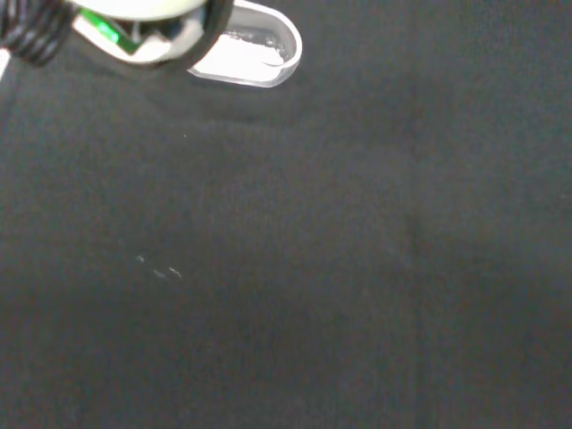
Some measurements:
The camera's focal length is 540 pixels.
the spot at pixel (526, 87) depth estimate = 27 centimeters
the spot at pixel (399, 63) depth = 27 centimeters
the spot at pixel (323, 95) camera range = 26 centimeters
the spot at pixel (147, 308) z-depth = 21 centimeters
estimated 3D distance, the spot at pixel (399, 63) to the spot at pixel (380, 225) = 9 centimeters
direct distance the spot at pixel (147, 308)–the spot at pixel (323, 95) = 13 centimeters
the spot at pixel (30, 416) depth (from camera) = 19 centimeters
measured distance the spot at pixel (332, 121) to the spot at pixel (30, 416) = 17 centimeters
